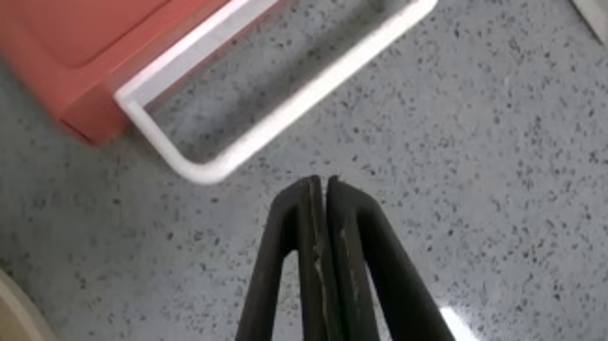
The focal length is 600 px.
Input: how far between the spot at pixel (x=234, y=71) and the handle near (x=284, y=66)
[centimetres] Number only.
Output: 2.6
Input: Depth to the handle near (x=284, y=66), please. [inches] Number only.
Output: 12.3
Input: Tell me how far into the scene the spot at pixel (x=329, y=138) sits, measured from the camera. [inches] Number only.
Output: 12.3
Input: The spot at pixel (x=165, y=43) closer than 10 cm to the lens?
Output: No
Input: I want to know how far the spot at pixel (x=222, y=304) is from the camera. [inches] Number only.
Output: 11.6
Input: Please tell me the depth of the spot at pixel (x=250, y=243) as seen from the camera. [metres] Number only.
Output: 0.300
